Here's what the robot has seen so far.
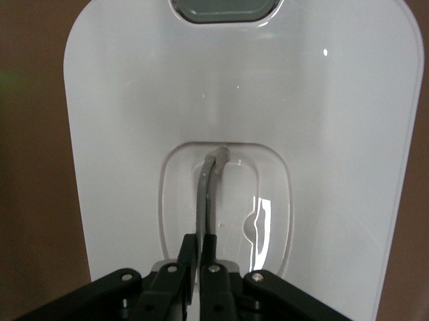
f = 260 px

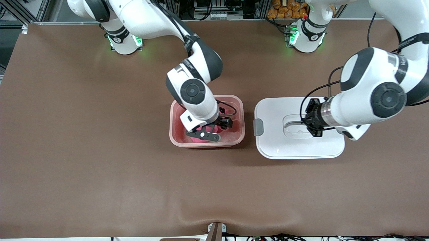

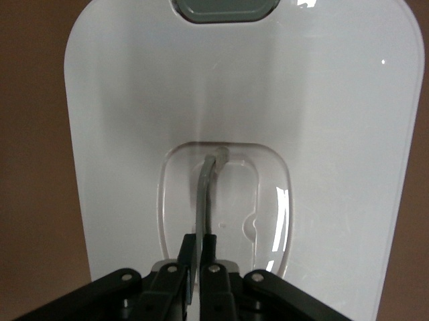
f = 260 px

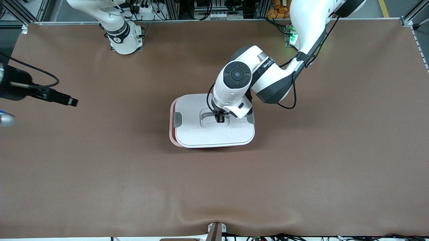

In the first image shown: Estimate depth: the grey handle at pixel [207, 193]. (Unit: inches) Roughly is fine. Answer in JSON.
{"result_in": 7}
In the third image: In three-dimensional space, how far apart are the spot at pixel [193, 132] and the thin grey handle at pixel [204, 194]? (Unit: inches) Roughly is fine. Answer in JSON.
{"result_in": 3}
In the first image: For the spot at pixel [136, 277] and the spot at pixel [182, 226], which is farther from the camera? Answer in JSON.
{"result": "spot at pixel [182, 226]"}
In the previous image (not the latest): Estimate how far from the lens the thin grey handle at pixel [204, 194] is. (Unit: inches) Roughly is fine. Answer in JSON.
{"result_in": 7}
